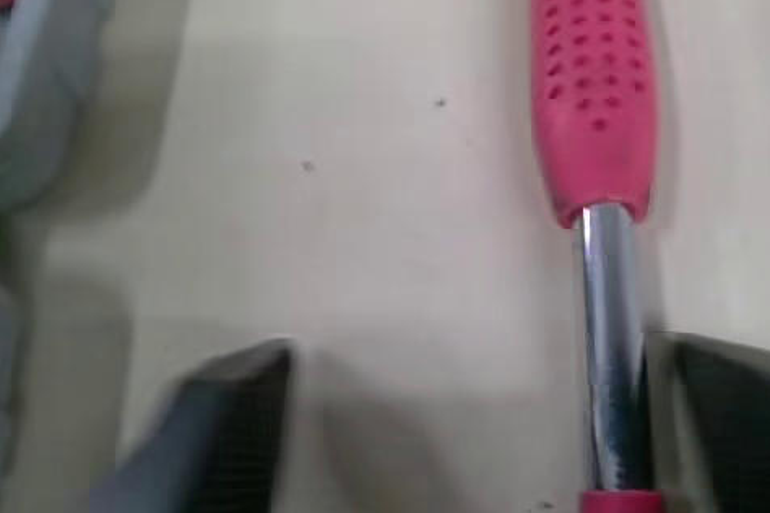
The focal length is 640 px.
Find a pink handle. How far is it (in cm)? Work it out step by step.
Location: (592, 54)
Edge pixels: (533, 72), (652, 72)
Size in pixels = 652 - 533 = 119 px
Physical size ≈ 2.0 cm
Distance from the camera = focal length * physical size / size in pixels = 640 * 2.0 / 119 = 10.8 cm
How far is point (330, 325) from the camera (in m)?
0.11
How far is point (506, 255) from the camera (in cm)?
11.0
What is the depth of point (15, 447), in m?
0.10
